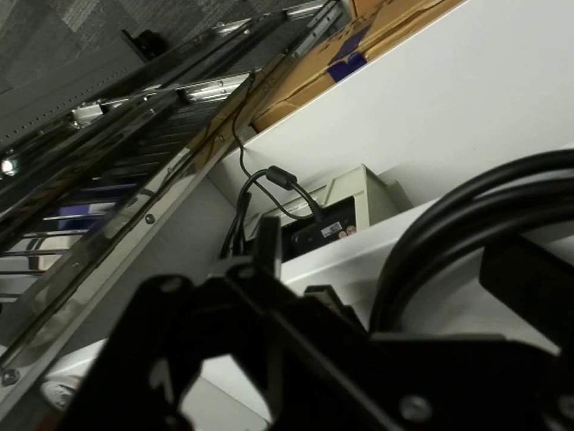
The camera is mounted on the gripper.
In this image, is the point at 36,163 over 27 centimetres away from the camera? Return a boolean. true
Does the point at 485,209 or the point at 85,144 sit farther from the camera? the point at 85,144
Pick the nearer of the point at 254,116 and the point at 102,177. the point at 102,177
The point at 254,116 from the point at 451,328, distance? 50.2 centimetres
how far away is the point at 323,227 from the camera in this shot 42.0 centimetres
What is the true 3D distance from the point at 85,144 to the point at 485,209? 59.5 centimetres
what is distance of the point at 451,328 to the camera 17.5 centimetres
